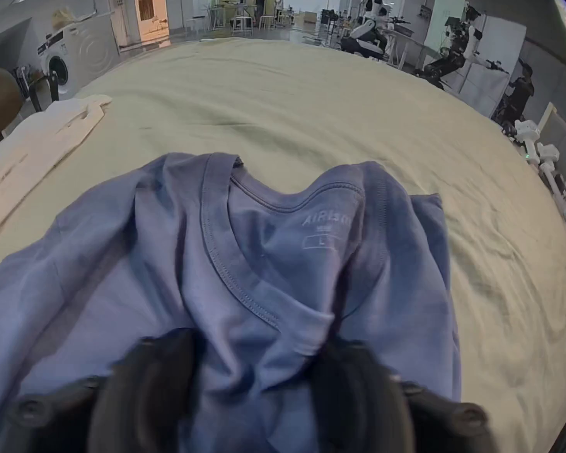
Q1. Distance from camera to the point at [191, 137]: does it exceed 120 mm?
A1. yes

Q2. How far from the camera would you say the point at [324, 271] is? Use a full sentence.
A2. The z-distance from the camera to the point at [324, 271] is 120 mm.

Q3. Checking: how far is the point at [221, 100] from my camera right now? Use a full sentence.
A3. Looking through the camera, the point at [221, 100] is about 240 mm away.

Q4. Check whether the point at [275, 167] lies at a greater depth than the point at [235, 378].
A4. yes

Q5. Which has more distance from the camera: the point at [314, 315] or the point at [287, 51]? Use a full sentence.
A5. Of the point at [287, 51] and the point at [314, 315], the camera is farther from the point at [287, 51].

